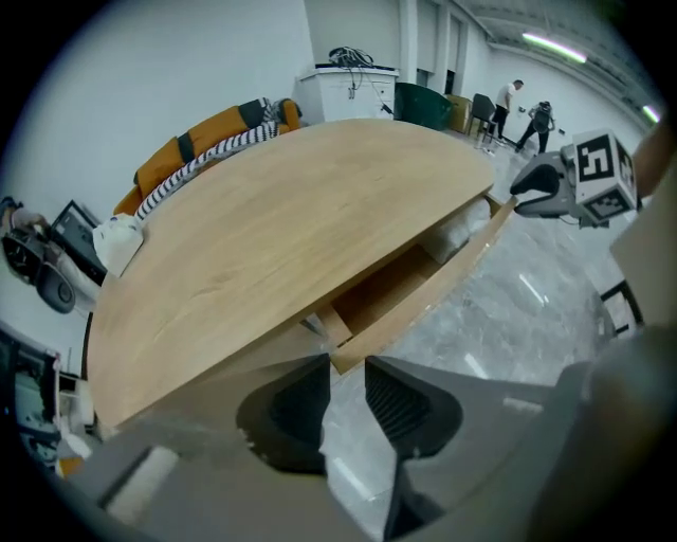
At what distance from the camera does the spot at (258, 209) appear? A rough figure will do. 16 cm.
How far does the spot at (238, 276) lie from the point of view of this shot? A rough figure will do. 11 cm.
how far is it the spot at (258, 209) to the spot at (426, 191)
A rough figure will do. 19 cm.
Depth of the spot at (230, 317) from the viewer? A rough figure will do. 10 cm.
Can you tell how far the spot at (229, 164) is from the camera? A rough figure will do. 28 cm.
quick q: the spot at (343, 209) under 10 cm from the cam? No.
